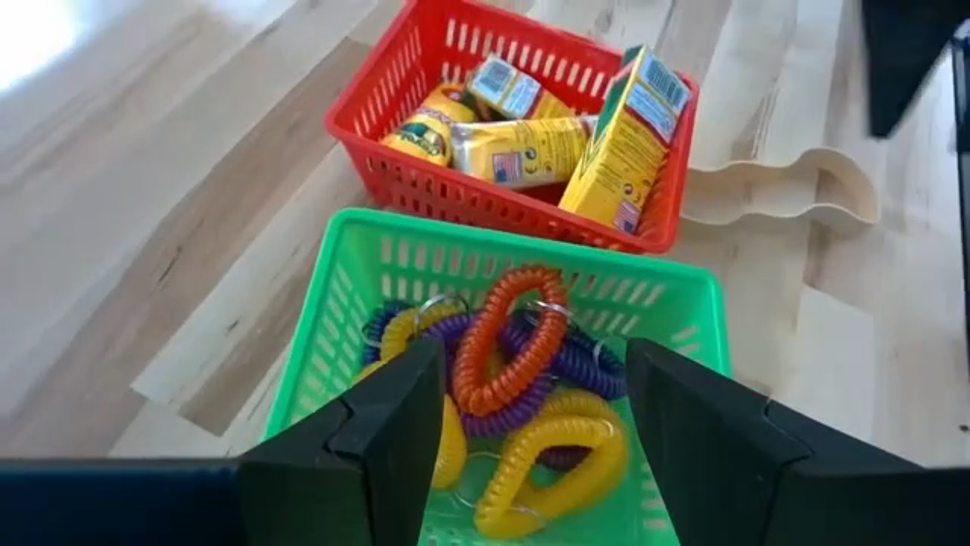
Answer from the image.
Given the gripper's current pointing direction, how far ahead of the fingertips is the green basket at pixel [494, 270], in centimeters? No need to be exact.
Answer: 9 cm.
